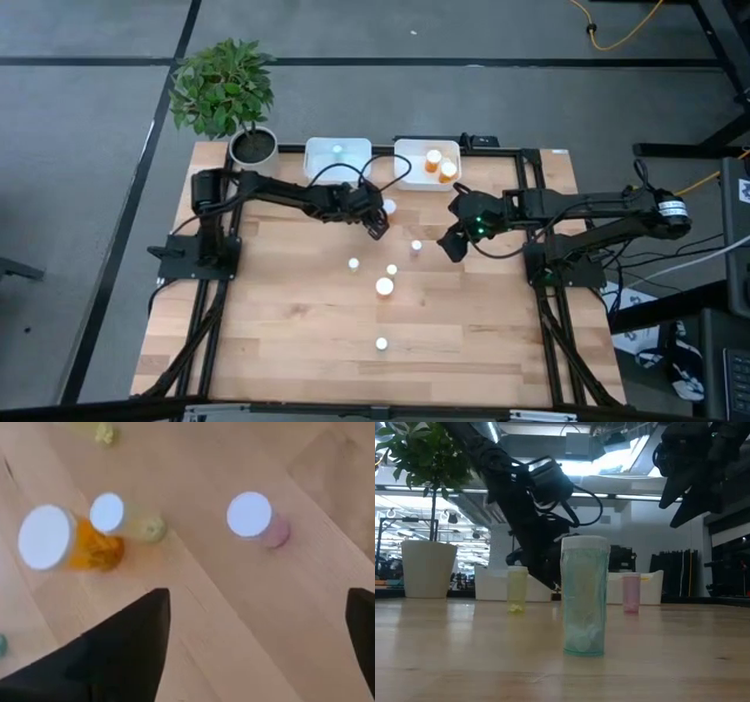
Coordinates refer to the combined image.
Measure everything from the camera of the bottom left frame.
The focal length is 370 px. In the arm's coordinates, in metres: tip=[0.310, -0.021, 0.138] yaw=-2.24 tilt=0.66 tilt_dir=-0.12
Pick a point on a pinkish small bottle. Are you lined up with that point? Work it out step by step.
Pinkish small bottle: pixel (256, 521)
Where the gripper would land if it went straight down: (327, 609)
Error right in the image ≈ -0.028 m
Error up in the image ≈ 0.047 m
Image right, in the arm's axes = (cos(yaw), sin(yaw)) = (cos(-2.24), sin(-2.24)) = (-0.620, -0.784)
Image up, in the arm's axes = (-sin(yaw), cos(yaw)) = (0.784, -0.620)
Move = error right * image right + error up * image up = -0.028 * (-0.620, -0.784) + 0.047 * (0.784, -0.620) = (0.054, -0.007) m
New position = tip + move = (0.310, -0.021) + (0.054, -0.007) = (0.364, -0.028) m
Length of the move = sqrt(0.054^2 + (-0.007)^2) = 0.054 m
Lined up (within 0.02 m)? 0.054 >= 0.02, so no
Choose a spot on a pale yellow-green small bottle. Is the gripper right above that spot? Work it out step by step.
Pale yellow-green small bottle: pixel (120, 518)
Where the gripper would land if it went straight down: (327, 609)
Error right in the image ≈ -0.117 m
Error up in the image ≈ 0.056 m
Image right, in the arm's axes = (cos(yaw), sin(yaw)) = (cos(-2.24), sin(-2.24)) = (-0.620, -0.784)
Image up, in the arm's axes = (-sin(yaw), cos(yaw)) = (0.784, -0.620)
Move = error right * image right + error up * image up = -0.117 * (-0.620, -0.784) + 0.056 * (0.784, -0.620) = (0.116, 0.057) m
New position = tip + move = (0.310, -0.021) + (0.116, 0.057) = (0.426, 0.036) m
Length of the move = sqrt(0.116^2 + 0.057^2) = 0.129 m
Lined up (within 0.02 m)? 0.129 >= 0.02, so no
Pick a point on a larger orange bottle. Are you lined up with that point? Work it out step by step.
Larger orange bottle: pixel (61, 543)
Where the gripper would land if it went straight down: (327, 609)
Error right in the image ≈ -0.158 m
Error up in the image ≈ 0.041 m
Image right, in the arm's axes = (cos(yaw), sin(yaw)) = (cos(-2.24), sin(-2.24)) = (-0.620, -0.784)
Image up, in the arm's axes = (-sin(yaw), cos(yaw)) = (0.784, -0.620)
Move = error right * image right + error up * image up = -0.158 * (-0.620, -0.784) + 0.041 * (0.784, -0.620) = (0.130, 0.098) m
New position = tip + move = (0.310, -0.021) + (0.130, 0.098) = (0.440, 0.077) m
Length of the move = sqrt(0.130^2 + 0.098^2) = 0.163 m
Lined up (within 0.02 m)? 0.163 >= 0.02, so no
